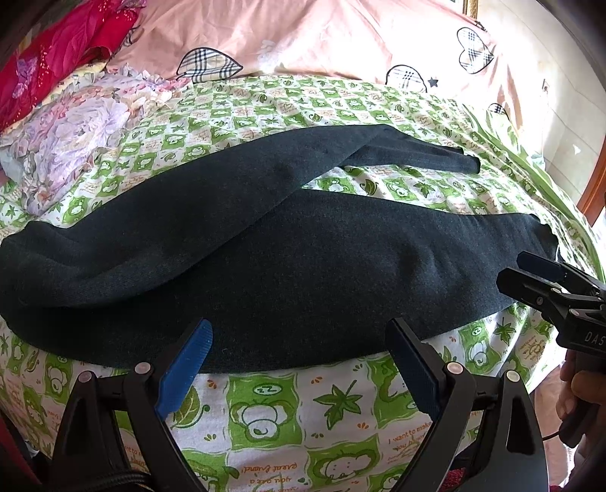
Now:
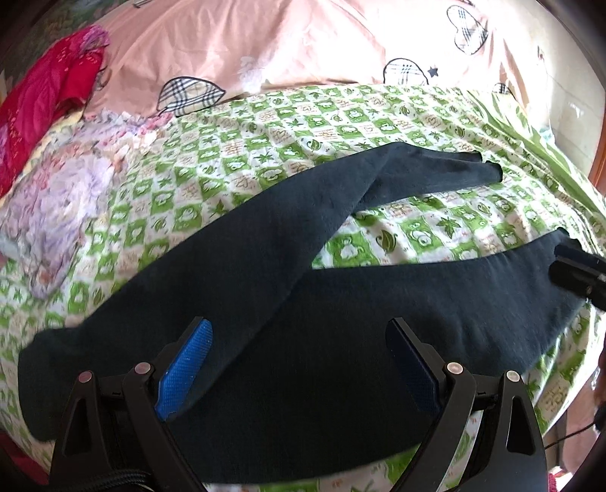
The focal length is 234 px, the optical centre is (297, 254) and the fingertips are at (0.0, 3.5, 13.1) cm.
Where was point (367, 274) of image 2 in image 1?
[351, 200]
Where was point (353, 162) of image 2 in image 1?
[348, 129]
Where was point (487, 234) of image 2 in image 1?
[459, 202]
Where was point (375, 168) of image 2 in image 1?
[366, 137]
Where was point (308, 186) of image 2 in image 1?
[306, 137]
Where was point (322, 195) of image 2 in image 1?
[318, 144]
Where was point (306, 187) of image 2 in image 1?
[305, 137]
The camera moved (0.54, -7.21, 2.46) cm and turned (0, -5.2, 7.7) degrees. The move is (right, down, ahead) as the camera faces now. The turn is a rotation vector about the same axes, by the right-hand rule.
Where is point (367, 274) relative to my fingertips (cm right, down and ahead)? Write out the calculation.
In image 1: (351, 200)
Lens distortion: small
Without the rotation = (351, 200) rotated by (0, 5.2, -7.7) degrees = (366, 190)
Parallax in y = 190 − 274 = -84 px
Pixels from centre = 190 − 254 = -64 px
Depth = (focal length × move down − pixels from centre × move ahead) / parallax = (234 × (-7.21) − (-64) × 2.46) / (-84) = (-1687.14 − (-157.44)) / (-84) = -1529.7 / (-84) = 18.2 cm
Right of the camera ≈ 5.7 cm
Down from the camera ≈ 1.7 cm
Offset = (right, down, depth) − fingertips = (5.7, 1.7, 18.2) − (0.0, 3.5, 13.1) = (5.7, -1.8, 5.1) cm
Between the fingers? no
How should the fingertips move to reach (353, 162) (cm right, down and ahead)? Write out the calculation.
In image 1: (348, 129)
Lens distortion: too large to triangulate
Depth by eye ≈ 24.5 cm
Right of the camera ≈ 6.3 cm
Down from the camera ≈ -10.5 cm
Offset = (right, down, depth) − fingertips = (6.3, -10.5, 24.5) − (0.0, 3.5, 13.1) = (6.3, -14.0, 11.4) cm
Between the fingers? no
